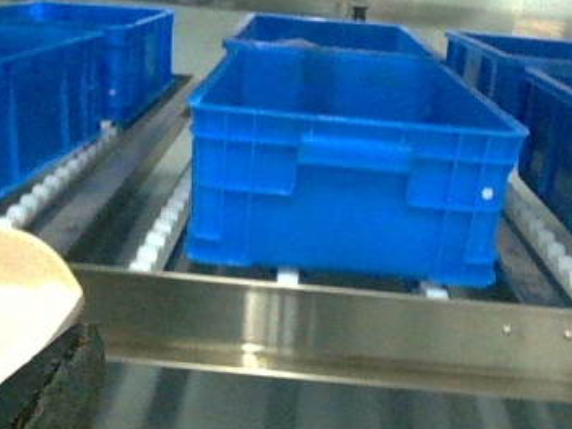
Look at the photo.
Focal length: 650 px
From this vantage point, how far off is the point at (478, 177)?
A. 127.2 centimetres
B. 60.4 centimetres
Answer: B
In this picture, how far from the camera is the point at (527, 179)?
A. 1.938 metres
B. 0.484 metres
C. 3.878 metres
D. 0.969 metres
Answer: D
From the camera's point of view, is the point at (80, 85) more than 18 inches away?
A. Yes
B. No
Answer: A
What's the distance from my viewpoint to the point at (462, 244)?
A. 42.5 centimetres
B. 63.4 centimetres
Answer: B
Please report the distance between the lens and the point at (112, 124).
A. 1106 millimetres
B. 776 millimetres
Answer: A
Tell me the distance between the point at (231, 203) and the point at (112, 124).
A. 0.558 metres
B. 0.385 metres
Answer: A
